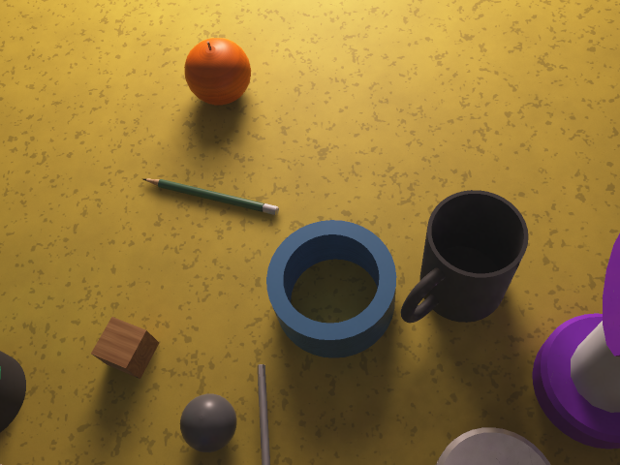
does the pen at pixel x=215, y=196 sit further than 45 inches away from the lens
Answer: No.
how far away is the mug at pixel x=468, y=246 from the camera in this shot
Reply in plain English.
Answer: Roughly 20.9 inches from the viewpoint.
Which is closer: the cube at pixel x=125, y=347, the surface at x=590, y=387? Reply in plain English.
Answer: Should be the surface at x=590, y=387.
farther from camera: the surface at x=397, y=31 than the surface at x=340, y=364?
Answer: Yes.
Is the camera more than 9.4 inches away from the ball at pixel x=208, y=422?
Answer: Yes.
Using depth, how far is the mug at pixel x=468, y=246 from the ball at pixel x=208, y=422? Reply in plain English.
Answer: Just about 10.2 inches.
